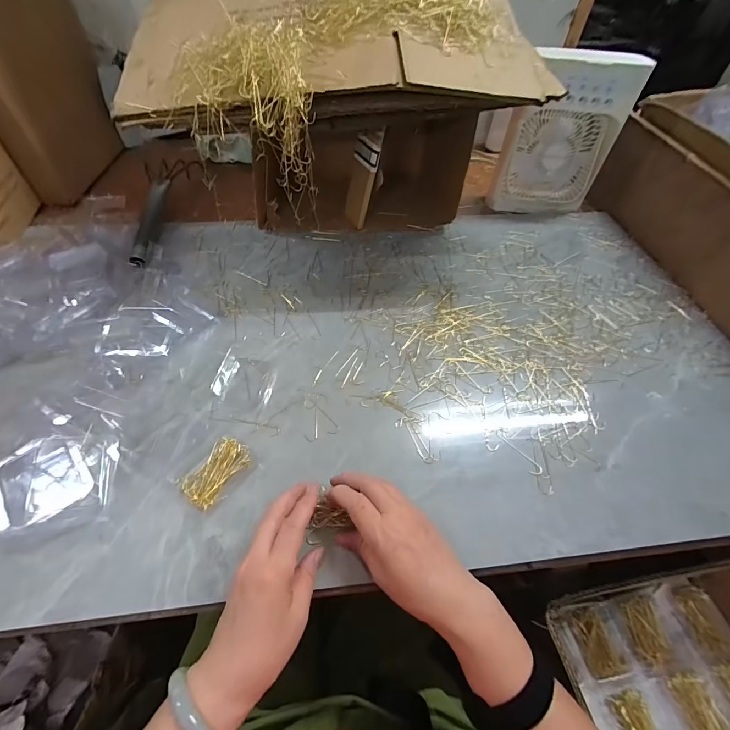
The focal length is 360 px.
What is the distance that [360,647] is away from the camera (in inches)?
18.38

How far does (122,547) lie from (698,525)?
1.917 ft

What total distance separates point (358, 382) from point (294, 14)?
18.34 inches

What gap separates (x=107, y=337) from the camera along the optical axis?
1.529 feet

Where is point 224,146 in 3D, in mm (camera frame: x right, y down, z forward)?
(-316, -490, 808)

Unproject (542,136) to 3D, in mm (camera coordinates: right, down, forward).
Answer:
(341, -441, 694)

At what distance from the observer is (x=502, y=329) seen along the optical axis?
53.4cm

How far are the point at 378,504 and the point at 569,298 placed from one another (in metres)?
0.48

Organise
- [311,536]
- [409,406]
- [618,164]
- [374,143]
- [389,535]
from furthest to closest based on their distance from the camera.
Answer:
[618,164] → [374,143] → [409,406] → [311,536] → [389,535]

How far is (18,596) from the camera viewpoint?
0.31 m

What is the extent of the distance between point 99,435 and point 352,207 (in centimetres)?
52.8

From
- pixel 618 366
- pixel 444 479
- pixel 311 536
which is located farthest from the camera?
pixel 618 366

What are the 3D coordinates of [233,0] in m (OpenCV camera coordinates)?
(-0.180, -0.499, 0.494)

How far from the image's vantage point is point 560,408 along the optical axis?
456mm

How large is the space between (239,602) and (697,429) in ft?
1.80

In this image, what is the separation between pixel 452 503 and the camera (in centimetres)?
37.9

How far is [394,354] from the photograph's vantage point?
0.49m

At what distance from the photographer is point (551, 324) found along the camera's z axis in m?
0.55

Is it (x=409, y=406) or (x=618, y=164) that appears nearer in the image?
(x=409, y=406)

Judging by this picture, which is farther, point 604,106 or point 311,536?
point 604,106

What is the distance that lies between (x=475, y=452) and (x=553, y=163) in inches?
24.70

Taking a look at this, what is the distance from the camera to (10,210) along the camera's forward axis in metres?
0.61
